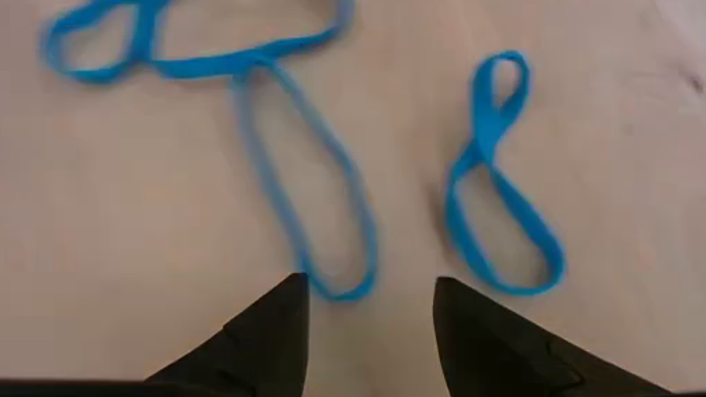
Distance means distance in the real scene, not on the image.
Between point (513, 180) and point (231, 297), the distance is 90 millimeters.
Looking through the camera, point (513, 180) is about 138 millimeters away.
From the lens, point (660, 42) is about 149 millimeters away.
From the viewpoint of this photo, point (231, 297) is 129 millimeters away.
